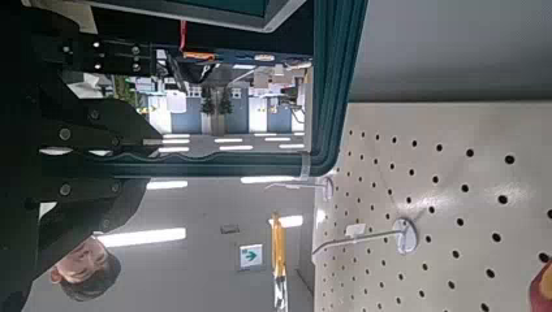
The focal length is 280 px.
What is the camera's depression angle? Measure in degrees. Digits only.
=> 16
